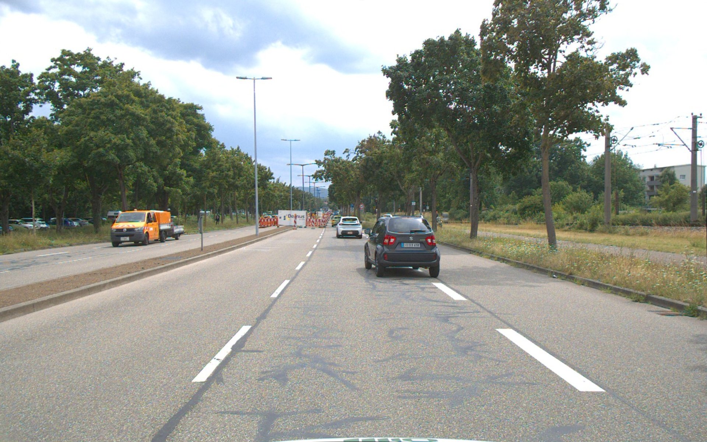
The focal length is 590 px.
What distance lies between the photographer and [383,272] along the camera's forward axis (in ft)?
48.3

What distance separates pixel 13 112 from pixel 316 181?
38407mm

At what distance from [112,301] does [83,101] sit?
37627 millimetres

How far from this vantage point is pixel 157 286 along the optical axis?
12705mm

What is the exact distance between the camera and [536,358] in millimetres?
6528

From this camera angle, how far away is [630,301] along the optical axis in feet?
36.7

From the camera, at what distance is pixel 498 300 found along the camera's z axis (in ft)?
36.4

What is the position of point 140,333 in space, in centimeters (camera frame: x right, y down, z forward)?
(-280, 142, 761)

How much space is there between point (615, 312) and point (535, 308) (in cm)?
127

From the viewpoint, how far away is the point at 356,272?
656 inches

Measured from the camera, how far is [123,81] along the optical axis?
150 feet

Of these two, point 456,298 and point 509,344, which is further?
point 456,298

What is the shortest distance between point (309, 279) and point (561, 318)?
269 inches

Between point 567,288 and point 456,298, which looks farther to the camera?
point 567,288

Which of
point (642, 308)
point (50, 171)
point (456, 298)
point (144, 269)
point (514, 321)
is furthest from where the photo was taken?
point (50, 171)

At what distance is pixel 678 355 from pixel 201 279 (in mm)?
10490

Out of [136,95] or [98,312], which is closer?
[98,312]

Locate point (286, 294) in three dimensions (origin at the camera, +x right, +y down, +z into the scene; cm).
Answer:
(-143, 144, 1171)

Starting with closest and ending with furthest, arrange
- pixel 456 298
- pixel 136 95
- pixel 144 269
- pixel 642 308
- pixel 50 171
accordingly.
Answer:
pixel 642 308 → pixel 456 298 → pixel 144 269 → pixel 50 171 → pixel 136 95

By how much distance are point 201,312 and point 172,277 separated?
544cm

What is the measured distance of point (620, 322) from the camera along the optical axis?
874 cm

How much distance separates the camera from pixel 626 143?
1730 inches

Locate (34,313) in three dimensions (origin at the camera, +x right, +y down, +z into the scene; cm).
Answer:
(-496, 139, 906)
